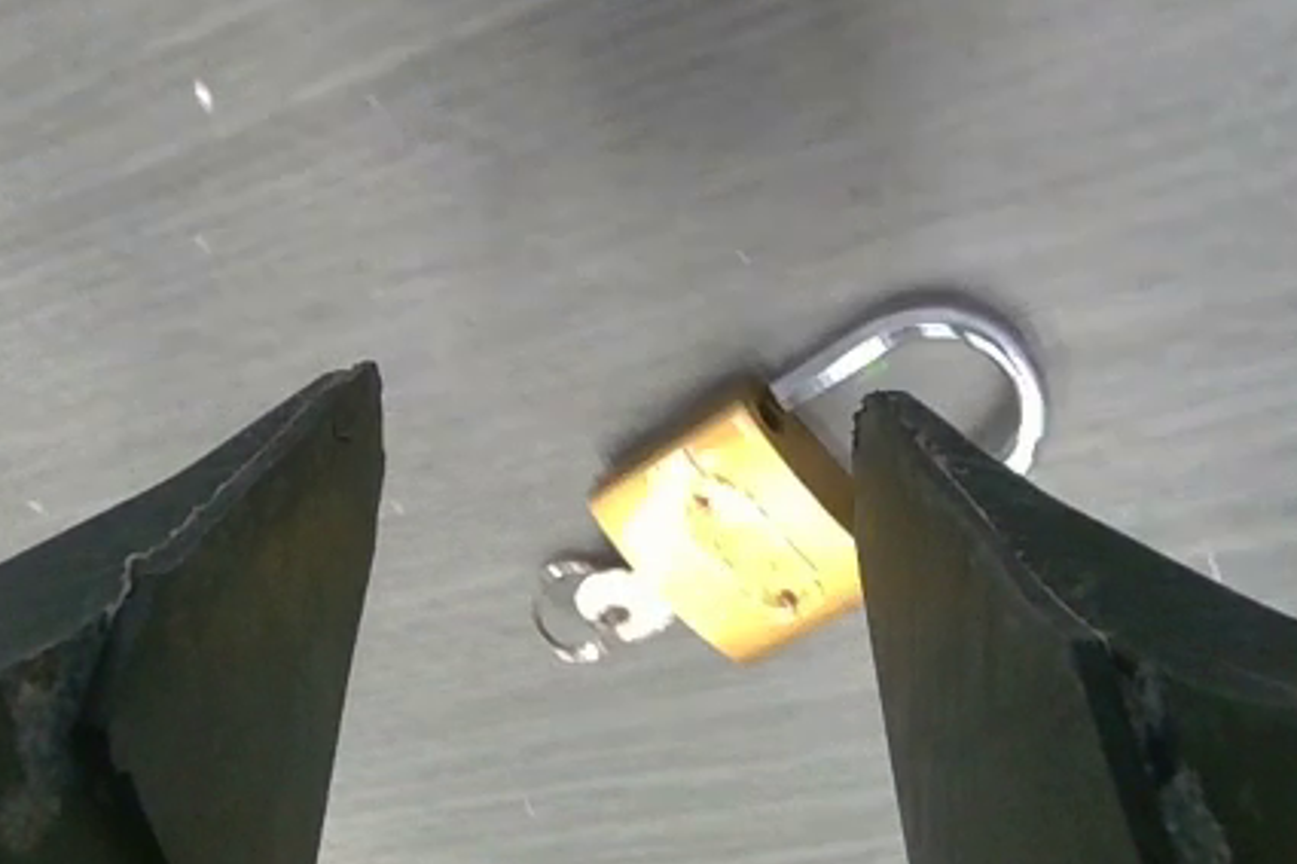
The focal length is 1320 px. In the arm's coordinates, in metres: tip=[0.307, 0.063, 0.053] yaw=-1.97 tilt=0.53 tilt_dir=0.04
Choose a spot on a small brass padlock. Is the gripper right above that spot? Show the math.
Small brass padlock: pixel (737, 538)
Spot straight below the gripper: (681, 260)
Error right in the picture ~ 0.012 m
Error up in the picture ~ -0.038 m
Picture right, in the arm's axes = (cos(yaw), sin(yaw)) = (cos(-1.97), sin(-1.97)) = (-0.389, -0.921)
Picture up, in the arm's axes = (-sin(yaw), cos(yaw)) = (0.921, -0.389)
Move = error right * picture right + error up * picture up = 0.012 * (-0.389, -0.921) + (-0.038) * (0.921, -0.389) = (-0.040, 0.004) m
New position = tip + move = (0.307, 0.063) + (-0.040, 0.004) = (0.267, 0.067) m
Distance to move = sqrt((-0.040)**2 + 0.004**2) = 0.040 m
Lined up (within 0.02 m)? 0.040 >= 0.02, so no
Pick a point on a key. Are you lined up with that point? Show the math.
Key: pixel (587, 602)
Spot straight below the gripper: (681, 260)
Error right in the picture ~ -0.014 m
Error up in the picture ~ -0.062 m
Picture right, in the arm's axes = (cos(yaw), sin(yaw)) = (cos(-1.97), sin(-1.97)) = (-0.389, -0.921)
Picture up, in the arm's axes = (-sin(yaw), cos(yaw)) = (0.921, -0.389)
Move = error right * picture right + error up * picture up = -0.014 * (-0.389, -0.921) + (-0.062) * (0.921, -0.389) = (-0.052, 0.037) m
New position = tip + move = (0.307, 0.063) + (-0.052, 0.037) = (0.255, 0.100) m
Distance to move = sqrt((-0.052)**2 + 0.037**2) = 0.064 m
Lined up (within 0.02 m)? 0.064 >= 0.02, so no
